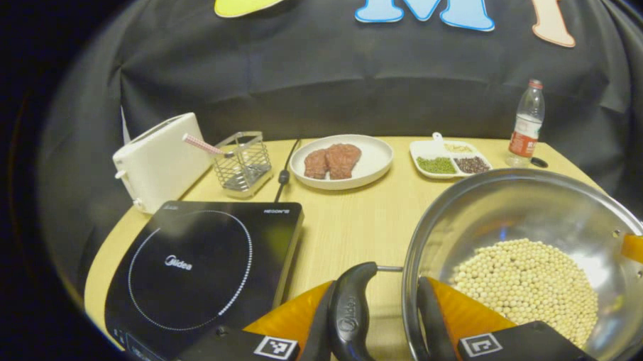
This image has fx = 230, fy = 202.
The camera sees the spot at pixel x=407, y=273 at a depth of 12 cm.
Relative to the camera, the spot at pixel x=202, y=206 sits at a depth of 34 cm.
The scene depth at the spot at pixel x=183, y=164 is 48 cm.
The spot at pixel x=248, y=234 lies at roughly 27 cm from the camera.
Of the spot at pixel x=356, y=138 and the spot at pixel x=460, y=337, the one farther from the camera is the spot at pixel x=356, y=138.
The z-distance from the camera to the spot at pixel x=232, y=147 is 47 cm.
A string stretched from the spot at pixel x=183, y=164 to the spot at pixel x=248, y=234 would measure 35 cm.
